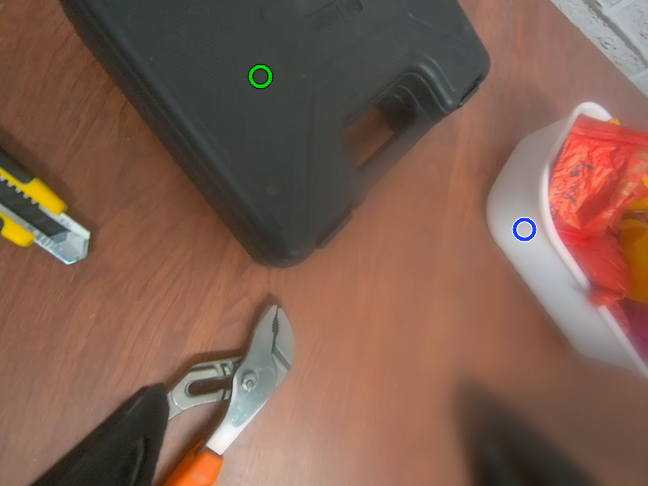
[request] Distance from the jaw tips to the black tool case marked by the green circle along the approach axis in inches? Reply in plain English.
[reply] Something like 4.6 inches.
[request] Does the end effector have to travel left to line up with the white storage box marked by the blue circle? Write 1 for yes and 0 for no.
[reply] 0
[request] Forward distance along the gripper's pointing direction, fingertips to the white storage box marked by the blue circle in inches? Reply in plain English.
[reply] Approximately 6.9 inches.
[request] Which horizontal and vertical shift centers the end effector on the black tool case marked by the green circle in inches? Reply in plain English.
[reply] Shift 1.1 inches to the left and 3.0 inches up.
